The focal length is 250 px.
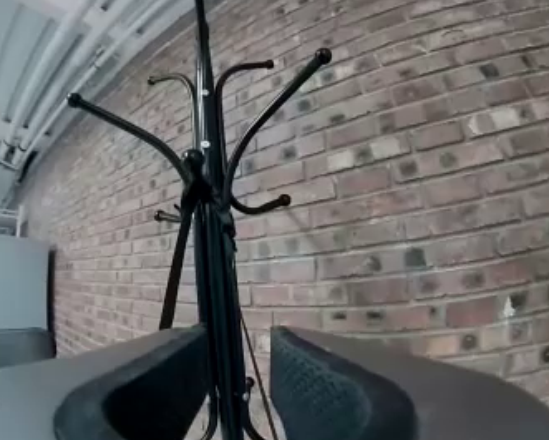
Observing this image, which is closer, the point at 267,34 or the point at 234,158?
the point at 234,158

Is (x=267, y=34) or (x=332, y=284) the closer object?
(x=332, y=284)

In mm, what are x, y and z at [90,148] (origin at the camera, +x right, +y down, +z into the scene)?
(-1129, -436, 1247)

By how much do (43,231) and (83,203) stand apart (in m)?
0.88

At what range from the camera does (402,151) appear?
0.51 m

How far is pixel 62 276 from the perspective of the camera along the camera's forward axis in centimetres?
122.6

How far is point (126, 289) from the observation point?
875 mm

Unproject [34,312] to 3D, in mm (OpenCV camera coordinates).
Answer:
(-1508, 642, 1122)

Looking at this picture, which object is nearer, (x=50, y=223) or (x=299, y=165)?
(x=299, y=165)

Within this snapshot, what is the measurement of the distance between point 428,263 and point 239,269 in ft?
1.44

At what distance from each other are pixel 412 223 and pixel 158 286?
771 millimetres

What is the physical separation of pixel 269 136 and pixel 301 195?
0.19 meters

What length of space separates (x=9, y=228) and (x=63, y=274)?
1918 mm

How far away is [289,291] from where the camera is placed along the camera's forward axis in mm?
587

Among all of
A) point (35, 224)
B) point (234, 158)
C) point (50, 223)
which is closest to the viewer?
point (234, 158)

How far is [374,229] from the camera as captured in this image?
523 mm

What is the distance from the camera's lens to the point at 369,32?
1.861 ft

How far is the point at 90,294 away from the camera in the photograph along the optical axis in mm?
1017

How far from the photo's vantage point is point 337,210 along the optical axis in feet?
1.84

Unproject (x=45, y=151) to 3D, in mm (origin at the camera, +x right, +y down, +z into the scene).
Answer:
(-2391, -698, 1911)

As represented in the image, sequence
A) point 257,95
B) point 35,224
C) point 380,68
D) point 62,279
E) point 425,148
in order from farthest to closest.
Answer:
point 35,224 → point 62,279 → point 257,95 → point 380,68 → point 425,148

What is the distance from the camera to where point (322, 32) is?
0.63 m

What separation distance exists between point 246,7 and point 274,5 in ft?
0.48
